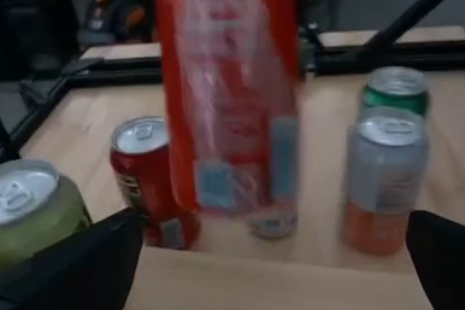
Operator: To reach the green can near [394, 89], which way would the red Zero can near [140, 135] need to slide across the image, right or left?
A: left B: right
Robot: B
Operator: After a forward step of 4.1 in, would the gripper's fingertips sit short of the red Zero can near [140, 135]?
A: No B: Yes
Robot: B
